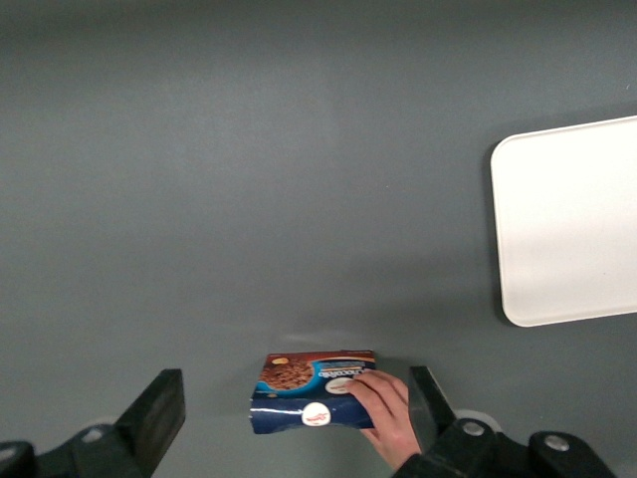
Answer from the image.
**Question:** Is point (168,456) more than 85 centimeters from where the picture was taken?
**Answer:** No

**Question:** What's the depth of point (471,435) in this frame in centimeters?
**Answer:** It's 10.0 centimeters away.

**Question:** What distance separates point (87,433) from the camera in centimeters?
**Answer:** It's about 10.3 centimeters away.

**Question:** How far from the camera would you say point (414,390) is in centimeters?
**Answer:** Approximately 13.5 centimeters.

